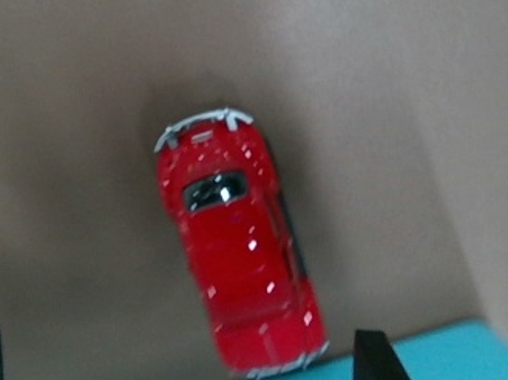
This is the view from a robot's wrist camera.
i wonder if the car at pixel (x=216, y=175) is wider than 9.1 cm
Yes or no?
no
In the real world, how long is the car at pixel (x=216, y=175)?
10.7 cm
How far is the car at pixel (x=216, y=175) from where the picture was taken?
21.8 cm
